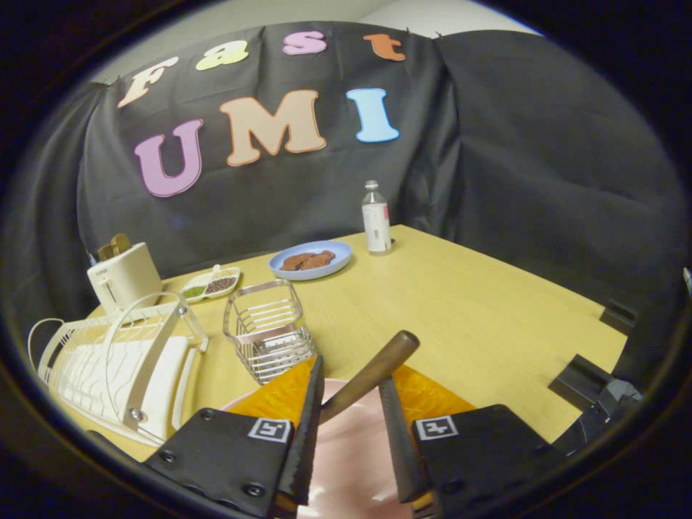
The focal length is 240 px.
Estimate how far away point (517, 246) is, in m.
0.79
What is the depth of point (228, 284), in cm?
48.6
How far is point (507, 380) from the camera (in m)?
0.18
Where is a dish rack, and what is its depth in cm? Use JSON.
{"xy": [267, 332], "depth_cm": 18.6}
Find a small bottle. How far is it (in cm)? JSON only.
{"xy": [375, 218], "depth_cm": 54.9}
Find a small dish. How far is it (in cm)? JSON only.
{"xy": [337, 247], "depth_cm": 62.5}
